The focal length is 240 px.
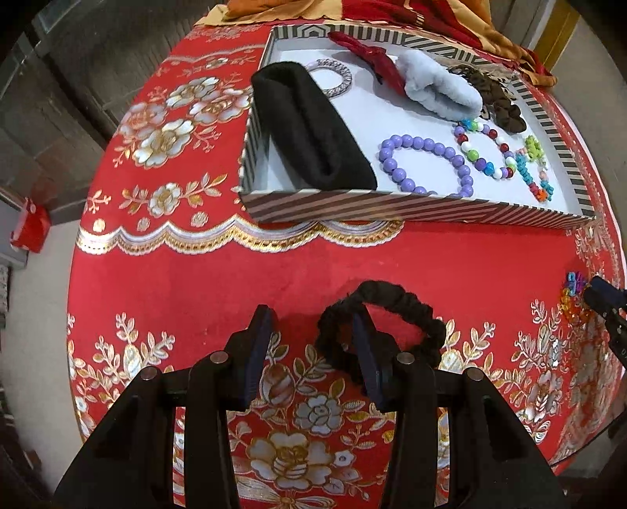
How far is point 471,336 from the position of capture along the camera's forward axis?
122mm

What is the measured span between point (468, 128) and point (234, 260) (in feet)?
0.729

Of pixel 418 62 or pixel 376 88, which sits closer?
pixel 418 62

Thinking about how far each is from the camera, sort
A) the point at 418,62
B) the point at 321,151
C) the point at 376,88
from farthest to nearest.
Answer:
the point at 376,88, the point at 418,62, the point at 321,151

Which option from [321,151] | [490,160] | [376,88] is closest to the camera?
[321,151]

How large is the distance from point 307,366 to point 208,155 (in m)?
0.161

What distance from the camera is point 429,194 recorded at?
0.106 m

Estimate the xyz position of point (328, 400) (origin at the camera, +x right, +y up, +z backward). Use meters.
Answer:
(0.010, -0.080, -0.116)

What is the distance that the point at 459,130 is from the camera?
6.14 inches

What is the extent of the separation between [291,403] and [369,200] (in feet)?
0.379

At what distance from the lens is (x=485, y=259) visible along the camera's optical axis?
136mm

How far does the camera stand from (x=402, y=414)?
0.055 meters

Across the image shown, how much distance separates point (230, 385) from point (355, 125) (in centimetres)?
18.1

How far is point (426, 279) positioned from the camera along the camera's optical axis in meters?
0.133

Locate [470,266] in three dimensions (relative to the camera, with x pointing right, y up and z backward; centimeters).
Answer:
(10.6, -0.7, -13.4)

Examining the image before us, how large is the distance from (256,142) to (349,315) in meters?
0.113

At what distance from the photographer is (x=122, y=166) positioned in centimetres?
15.8

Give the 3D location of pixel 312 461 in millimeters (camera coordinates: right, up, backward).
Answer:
(1, -122, -105)

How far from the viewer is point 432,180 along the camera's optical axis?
148 mm

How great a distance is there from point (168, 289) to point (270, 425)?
104 millimetres

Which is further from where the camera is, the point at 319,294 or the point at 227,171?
the point at 227,171

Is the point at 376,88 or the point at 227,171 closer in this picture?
the point at 227,171

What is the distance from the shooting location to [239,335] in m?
0.093
